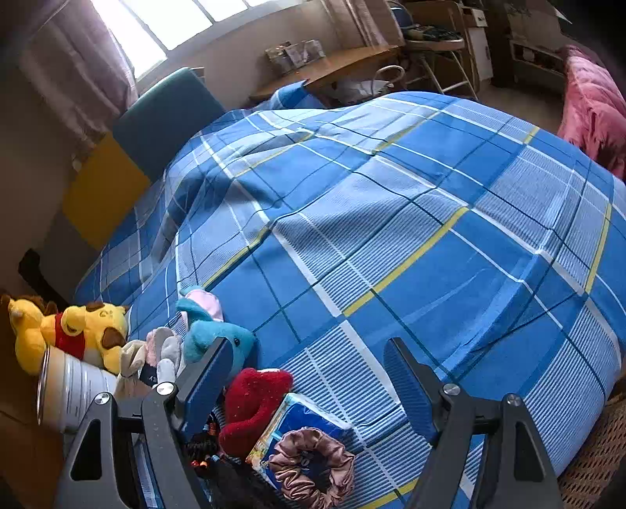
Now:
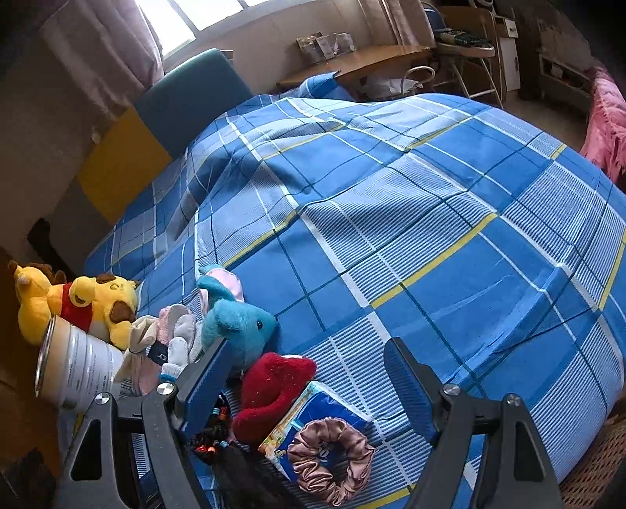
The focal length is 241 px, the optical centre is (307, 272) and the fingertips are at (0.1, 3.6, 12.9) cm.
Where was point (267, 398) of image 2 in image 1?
[247, 412]
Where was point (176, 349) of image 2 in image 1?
[164, 370]
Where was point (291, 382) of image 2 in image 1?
[269, 395]
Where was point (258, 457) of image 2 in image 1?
[248, 468]
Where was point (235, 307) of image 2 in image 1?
[212, 327]
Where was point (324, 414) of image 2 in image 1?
[301, 425]
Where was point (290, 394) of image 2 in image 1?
[269, 407]
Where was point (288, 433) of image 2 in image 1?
[270, 444]
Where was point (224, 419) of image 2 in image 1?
[214, 434]
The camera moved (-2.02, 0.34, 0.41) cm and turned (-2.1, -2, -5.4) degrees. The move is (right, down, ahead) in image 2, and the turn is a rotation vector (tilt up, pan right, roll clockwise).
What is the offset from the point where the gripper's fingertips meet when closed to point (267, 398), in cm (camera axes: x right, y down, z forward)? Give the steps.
Match in image 1: (247, 412)
Lens distortion: too large to triangulate
Estimated depth ≈ 16.2 cm
Right of the camera ≈ -3.0 cm
Down from the camera ≈ 9.5 cm
Offset = (right, down, depth) - fingertips = (-3.0, 9.5, 16.2) - (0.1, 3.6, 12.9) = (-3.1, 5.9, 3.3) cm
Between the fingers? no
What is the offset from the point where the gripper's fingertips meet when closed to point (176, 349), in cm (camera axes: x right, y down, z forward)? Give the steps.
Match in image 1: (164, 370)
Lens distortion: too large to triangulate
Estimated depth ≈ 22.3 cm
Right of the camera ≈ -14.2 cm
Down from the camera ≈ 8.3 cm
Offset = (right, down, depth) - fingertips = (-14.2, 8.3, 22.3) - (0.1, 3.6, 12.9) = (-14.3, 4.7, 9.4) cm
Between the fingers? no
